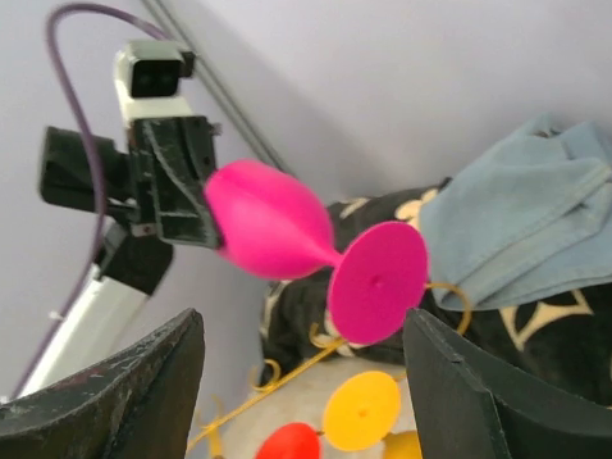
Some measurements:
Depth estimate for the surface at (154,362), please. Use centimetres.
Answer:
about 10.2 centimetres
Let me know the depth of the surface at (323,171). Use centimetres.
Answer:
about 109.2 centimetres
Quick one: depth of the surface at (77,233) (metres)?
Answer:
about 0.848 metres
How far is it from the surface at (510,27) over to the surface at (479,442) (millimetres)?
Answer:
about 694 millimetres
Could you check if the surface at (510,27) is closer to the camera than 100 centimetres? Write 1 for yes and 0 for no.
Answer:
1
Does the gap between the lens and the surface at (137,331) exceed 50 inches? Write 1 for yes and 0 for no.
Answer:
0
